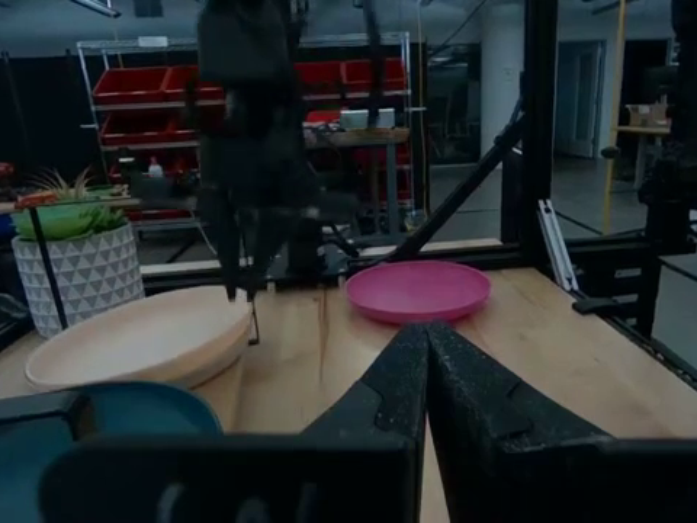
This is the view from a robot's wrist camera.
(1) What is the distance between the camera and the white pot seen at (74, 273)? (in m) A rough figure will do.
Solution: 0.61m.
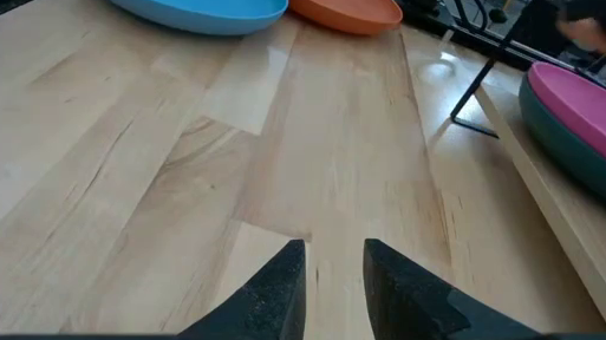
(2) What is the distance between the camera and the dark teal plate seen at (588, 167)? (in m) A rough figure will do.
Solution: 0.24m.
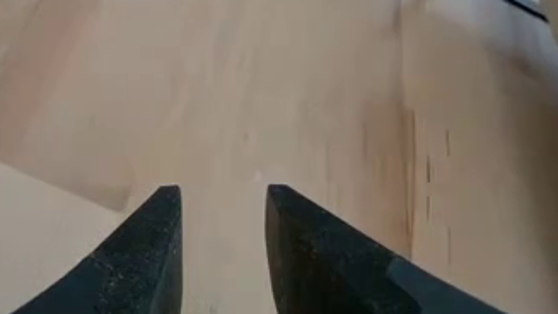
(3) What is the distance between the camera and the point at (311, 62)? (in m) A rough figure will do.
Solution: 0.21m.
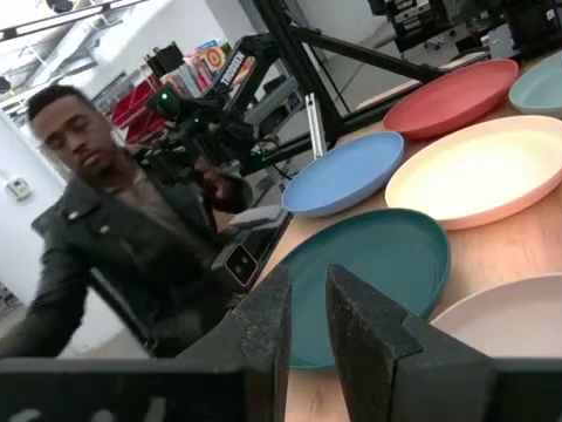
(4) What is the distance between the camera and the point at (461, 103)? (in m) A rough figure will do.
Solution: 0.56m.
